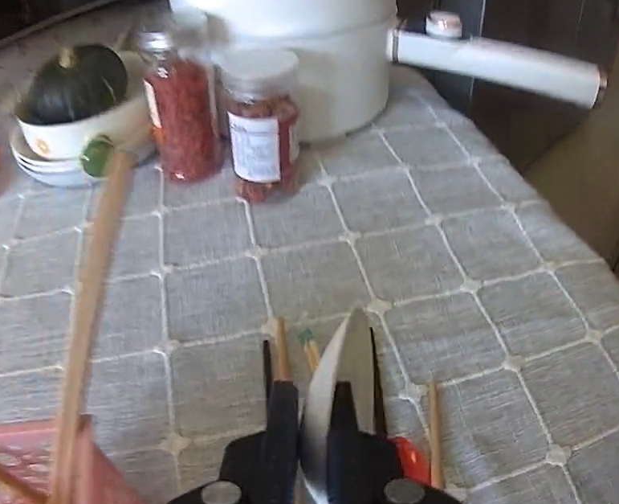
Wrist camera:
Prompt: Along the viewing direction, how far away is point (x=239, y=313)?
Response: Roughly 33.3cm.

Prompt: Tell me how far into the scene point (x=494, y=25) sits, measured from the camera.
Response: 54.5cm, roughly.

Prompt: What's the distance from my viewpoint to point (x=583, y=163)?
Response: Somewhere near 99.9cm.

Prompt: What's the straight distance from point (x=239, y=313) over to point (x=494, y=25)?
Response: About 47.9cm.

Prompt: Estimate how far from the lens point (x=287, y=104) is.
Response: It's about 36.6cm away.

Prompt: Compute the depth of point (x=411, y=297) in camera coordinates.
Response: Around 34.0cm.

